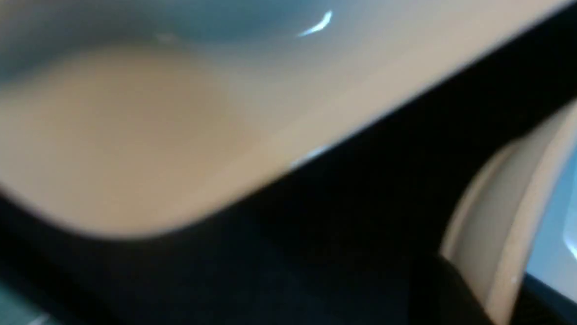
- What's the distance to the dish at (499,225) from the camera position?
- It's about 0.093 m away.
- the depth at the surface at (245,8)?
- Maybe 0.116 m.
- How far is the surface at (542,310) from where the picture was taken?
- Its depth is about 0.078 m.
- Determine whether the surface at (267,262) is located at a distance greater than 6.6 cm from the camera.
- Yes
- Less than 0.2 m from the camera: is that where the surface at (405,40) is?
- Yes
